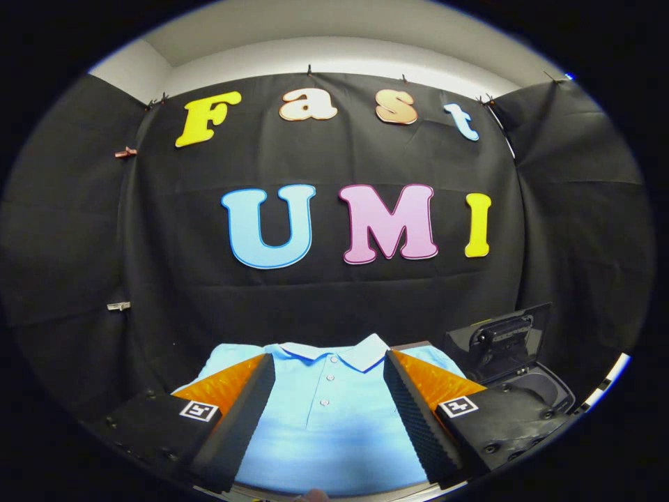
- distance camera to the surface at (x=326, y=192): 76.3 centimetres.
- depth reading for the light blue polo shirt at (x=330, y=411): 18.6 centimetres.
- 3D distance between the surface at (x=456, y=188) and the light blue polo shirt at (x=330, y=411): 94.1 centimetres.
